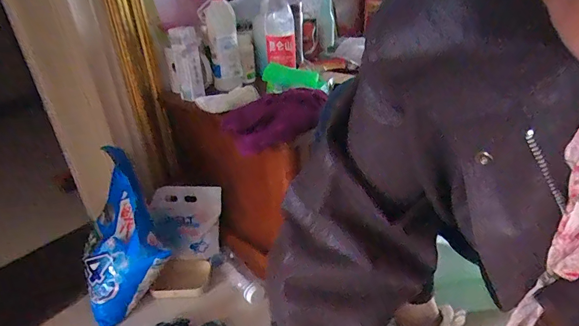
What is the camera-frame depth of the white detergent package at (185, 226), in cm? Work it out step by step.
Edge pixels: (148, 209), (221, 209)
Real size across the view: about 16.9 cm
Size in pixels = 221 - 148 = 73 px
Focal length: about 360 px
Distance from the camera = focal length * real size / size in pixels = 360 * 16.9 / 73 = 83.3 cm
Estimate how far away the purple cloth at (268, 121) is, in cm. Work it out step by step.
Edge pixels: (224, 129), (327, 96)
Real size across the view: about 18.0 cm
Size in pixels = sqrt((327 - 224)^2 + (129 - 96)^2) = 108 px
Distance from the camera = focal length * real size / size in pixels = 360 * 18.0 / 108 = 60.0 cm
